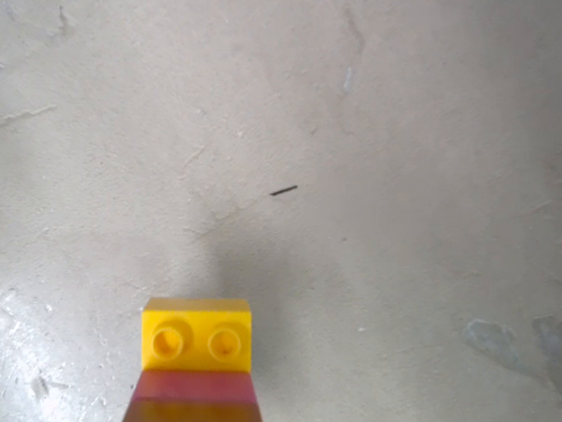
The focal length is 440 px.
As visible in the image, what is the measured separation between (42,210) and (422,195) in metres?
0.160

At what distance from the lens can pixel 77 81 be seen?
17.3 cm

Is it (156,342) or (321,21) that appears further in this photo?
(321,21)

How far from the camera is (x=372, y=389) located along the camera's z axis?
0.638 ft

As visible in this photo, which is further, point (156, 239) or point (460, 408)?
point (460, 408)

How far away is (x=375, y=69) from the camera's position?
0.195 meters

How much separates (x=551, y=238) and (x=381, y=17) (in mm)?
110

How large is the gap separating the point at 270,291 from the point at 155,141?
0.250 ft

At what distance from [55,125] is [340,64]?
12.2 centimetres

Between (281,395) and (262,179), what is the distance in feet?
0.281

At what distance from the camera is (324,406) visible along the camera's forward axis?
0.191 m

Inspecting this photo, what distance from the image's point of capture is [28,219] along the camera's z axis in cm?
16.9

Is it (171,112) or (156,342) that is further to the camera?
(171,112)

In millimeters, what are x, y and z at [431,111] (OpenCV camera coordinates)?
(59, -38, 199)

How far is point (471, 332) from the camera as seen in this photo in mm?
202

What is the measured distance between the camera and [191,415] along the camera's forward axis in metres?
0.097

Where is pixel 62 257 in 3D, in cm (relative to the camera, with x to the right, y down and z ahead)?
(-9.3, 1.8, 17.2)

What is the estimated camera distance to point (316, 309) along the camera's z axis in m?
0.190

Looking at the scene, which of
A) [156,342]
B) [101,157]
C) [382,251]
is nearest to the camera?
[156,342]

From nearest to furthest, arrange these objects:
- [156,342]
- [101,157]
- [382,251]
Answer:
[156,342], [101,157], [382,251]

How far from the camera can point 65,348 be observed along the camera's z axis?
0.172 m

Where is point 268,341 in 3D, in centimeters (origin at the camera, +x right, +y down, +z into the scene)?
(-0.7, 5.2, 18.7)

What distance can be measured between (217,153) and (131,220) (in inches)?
1.77
